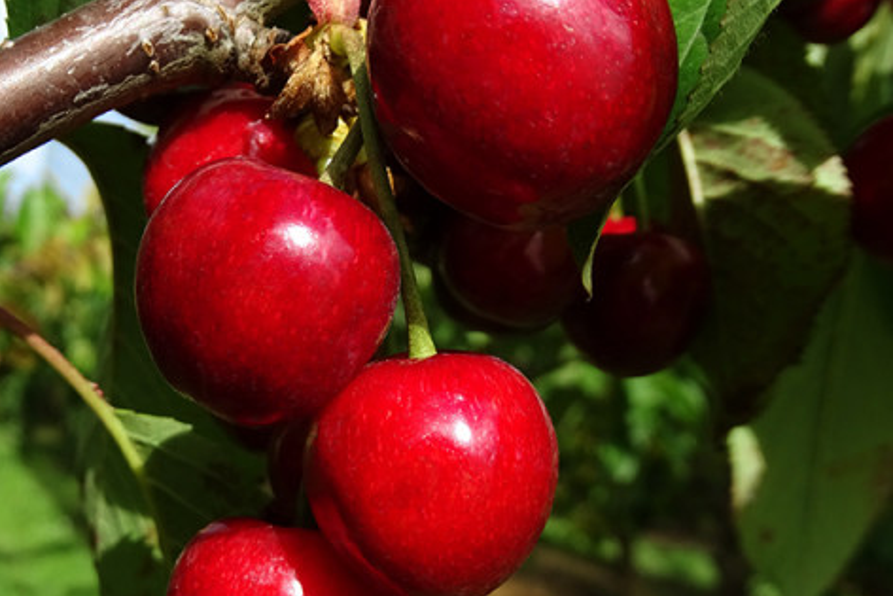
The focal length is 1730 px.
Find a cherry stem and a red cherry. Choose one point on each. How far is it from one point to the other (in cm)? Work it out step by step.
Cherry stem: at (385, 197), depth ≈ 14.7 cm
Red cherry: at (521, 59), depth ≈ 12.9 cm
Gap in the image plane ≈ 1.3 cm
Depth gap = 14.7 - 12.9 = 1.8 cm
Distance = √(gap in the image plane² + depth gap²) = √(1.3² + 1.8²) = 2.2 cm
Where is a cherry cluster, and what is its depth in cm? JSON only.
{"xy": [318, 301], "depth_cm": 13.9}
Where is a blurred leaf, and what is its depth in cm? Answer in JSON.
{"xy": [761, 231], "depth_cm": 19.1}
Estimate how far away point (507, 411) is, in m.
0.142
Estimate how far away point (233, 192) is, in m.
0.141
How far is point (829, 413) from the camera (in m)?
0.237
